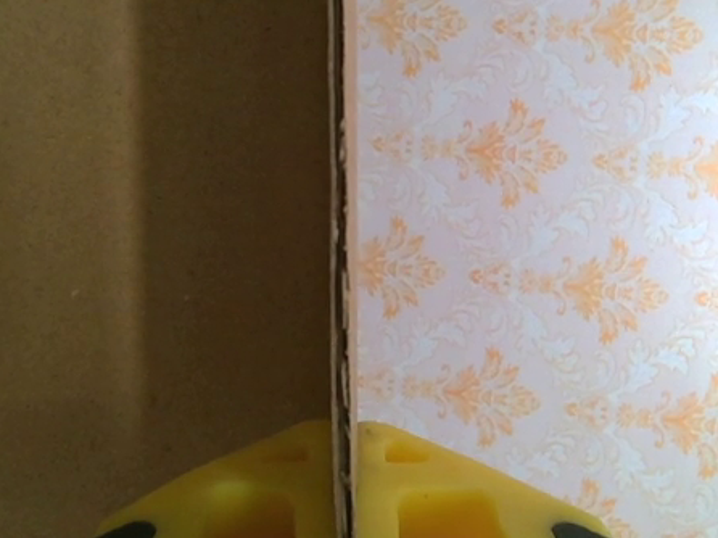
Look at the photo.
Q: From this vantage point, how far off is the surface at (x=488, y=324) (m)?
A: I'd say 0.372 m.
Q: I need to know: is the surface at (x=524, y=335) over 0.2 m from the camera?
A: Yes.
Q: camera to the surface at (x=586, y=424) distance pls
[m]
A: It's roughly 0.374 m from the lens.
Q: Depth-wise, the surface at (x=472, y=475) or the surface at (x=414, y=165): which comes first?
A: The surface at (x=472, y=475) is closer.
